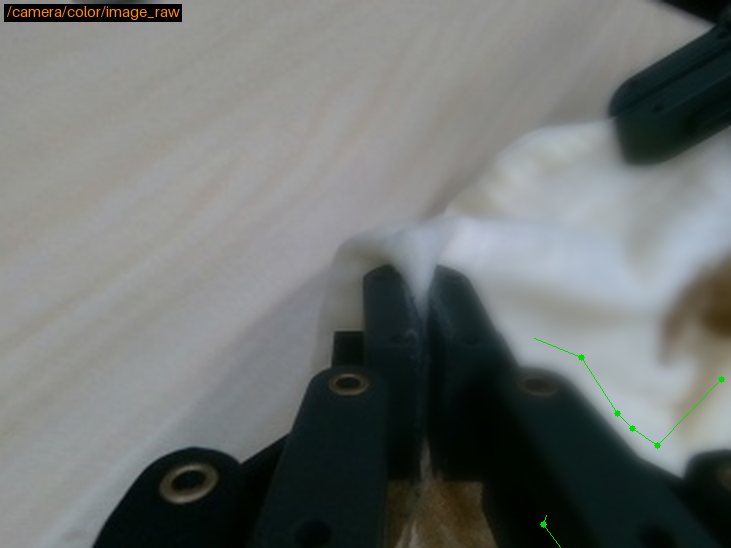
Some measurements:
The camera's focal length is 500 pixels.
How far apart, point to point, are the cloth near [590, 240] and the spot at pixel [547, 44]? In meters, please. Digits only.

0.185

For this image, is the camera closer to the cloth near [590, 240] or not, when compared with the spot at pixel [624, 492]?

No.

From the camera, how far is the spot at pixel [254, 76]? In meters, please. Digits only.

0.247

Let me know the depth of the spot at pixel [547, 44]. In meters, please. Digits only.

0.295

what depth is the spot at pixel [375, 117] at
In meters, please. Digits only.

0.240

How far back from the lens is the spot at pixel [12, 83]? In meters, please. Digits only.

0.225

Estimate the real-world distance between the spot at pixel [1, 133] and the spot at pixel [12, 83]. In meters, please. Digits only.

0.034

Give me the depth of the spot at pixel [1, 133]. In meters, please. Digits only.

0.207

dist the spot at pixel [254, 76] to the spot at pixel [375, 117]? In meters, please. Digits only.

0.065

